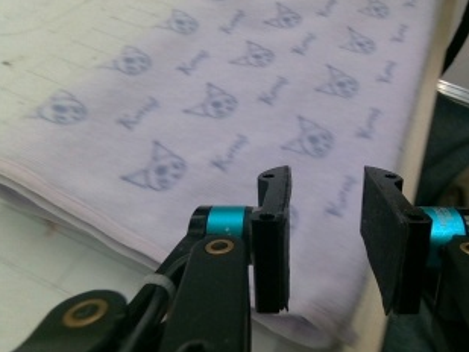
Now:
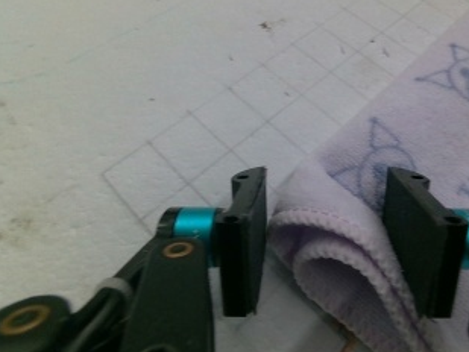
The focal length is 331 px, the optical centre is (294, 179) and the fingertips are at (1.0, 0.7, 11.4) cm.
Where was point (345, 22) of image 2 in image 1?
[73, 49]
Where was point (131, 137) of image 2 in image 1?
out of view
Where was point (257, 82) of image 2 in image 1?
out of view
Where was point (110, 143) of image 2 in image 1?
out of view
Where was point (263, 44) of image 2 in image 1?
[4, 75]
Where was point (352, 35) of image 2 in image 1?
[79, 57]
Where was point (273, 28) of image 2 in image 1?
[14, 63]
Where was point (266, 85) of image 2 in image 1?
[4, 101]
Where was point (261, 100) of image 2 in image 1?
[0, 110]
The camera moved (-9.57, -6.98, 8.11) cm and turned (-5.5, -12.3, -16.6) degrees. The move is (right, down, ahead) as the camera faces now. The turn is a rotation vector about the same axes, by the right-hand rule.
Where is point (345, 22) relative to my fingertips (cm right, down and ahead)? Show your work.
In image 1: (73, 49)
Lens distortion: small
With the camera's turn undone = (73, 49) rotated by (5.5, 12.3, 16.6) degrees = (202, -20)
Shift in x = 202 - 345 = -143 px
Pixels from centre = 202 - 294 = -92 px
Depth = (focal length * move right - pixels from centre * move ahead) / shift = (331 * (-9.57) - (-92) * 8.11) / (-143) = (-3167.67 - (-746.12)) / (-143) = -2421.55 / (-143) = 16.9 cm
Right of the camera = (x - centre x) * depth / focal length = (345 - 294) * 16.9 / 331 = 2.6 cm
Down from the camera = (y - centre y) * depth / focal length = (22 - 179) * 16.9 / 331 = -8.0 cm
Offset = (right, down, depth) - fingertips = (2.6, -8.0, 16.9) - (1.0, 0.7, 11.4) = (1.6, -8.7, 5.5) cm
Between the fingers? no
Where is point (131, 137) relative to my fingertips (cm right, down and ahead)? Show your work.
In image 1: out of view, so can't triangulate
Depth: about 12.4 cm
Right of the camera = (x - centre x) * depth / focal length = (131 - 294) * 12.4 / 331 = -6.1 cm
Down from the camera = (y - centre y) * depth / focal length = (137 - 179) * 12.4 / 331 = -1.6 cm
Offset = (right, down, depth) - fingertips = (-6.1, -1.6, 12.4) - (1.0, 0.7, 11.4) = (-7.1, -2.3, 1.0) cm
Between the fingers? no
